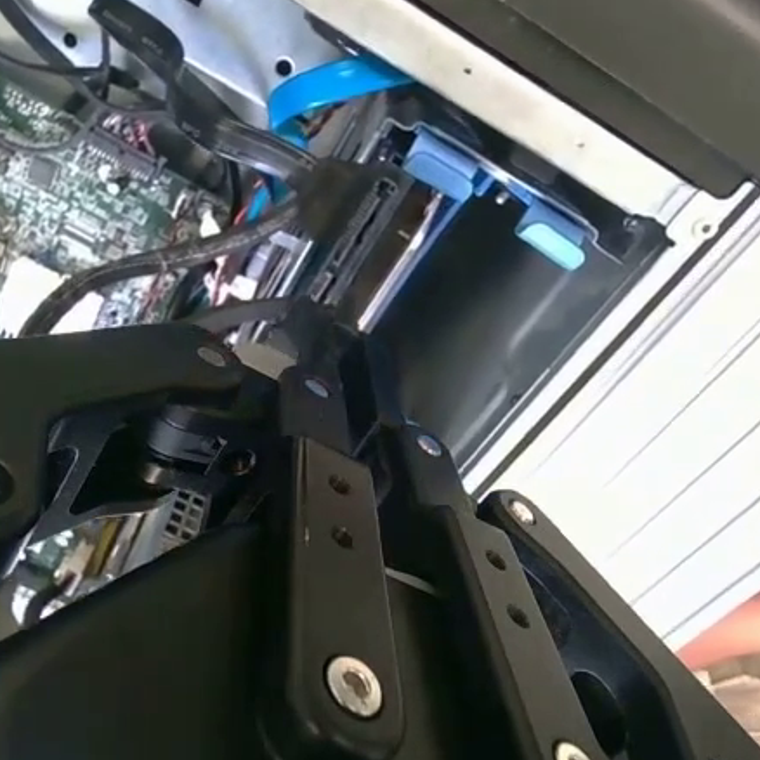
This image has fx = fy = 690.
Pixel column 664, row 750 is 25.4 centimetres above the work surface.
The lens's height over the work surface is 30.4 centimetres.
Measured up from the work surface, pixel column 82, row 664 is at 26.6 centimetres.
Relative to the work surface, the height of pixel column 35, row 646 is 26.5 centimetres.
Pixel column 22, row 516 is 25.4 centimetres above the work surface.
